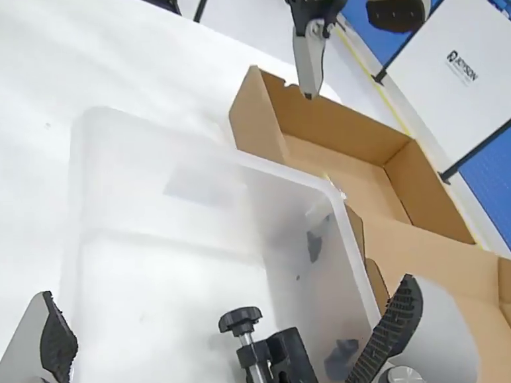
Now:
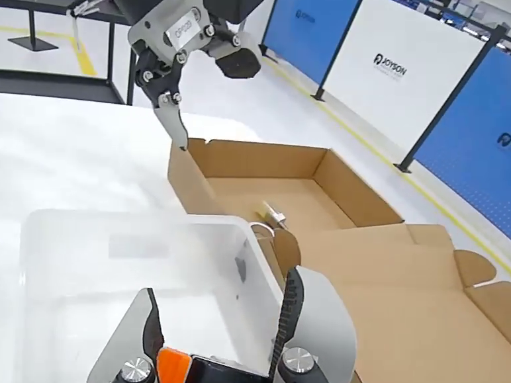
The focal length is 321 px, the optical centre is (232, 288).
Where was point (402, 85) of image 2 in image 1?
[469, 91]
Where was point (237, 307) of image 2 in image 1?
[297, 288]
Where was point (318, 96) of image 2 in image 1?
[378, 79]
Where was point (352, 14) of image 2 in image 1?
[438, 1]
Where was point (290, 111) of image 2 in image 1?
[347, 85]
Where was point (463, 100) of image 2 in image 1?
out of view
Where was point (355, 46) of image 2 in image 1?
[432, 36]
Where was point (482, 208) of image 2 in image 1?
[509, 239]
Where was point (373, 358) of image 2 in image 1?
out of view
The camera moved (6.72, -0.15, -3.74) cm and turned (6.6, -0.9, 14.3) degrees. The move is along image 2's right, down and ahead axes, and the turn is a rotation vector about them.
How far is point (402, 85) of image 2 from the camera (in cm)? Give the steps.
In image 1: (469, 91)
Lens distortion: too large to triangulate
Depth by eye ≈ 246.8 cm
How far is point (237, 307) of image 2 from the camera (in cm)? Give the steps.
In image 1: (297, 288)
Lens distortion: small
Corrected for the turn = (297, 288) rotated by (-6.6, 0.9, -14.3) degrees = (305, 308)
Parallax in x = 305 − 237 = 68 px
Pixels from centre = 305 − 232 = 73 px
Depth = (focal length × move right − pixels from centre × move ahead) / parallax = (321 × 6.72 − 73 × (-3.74)) / 68 = (2157.12 − (-273.02)) / 68 = 2430.14 / 68 = 35.7 cm
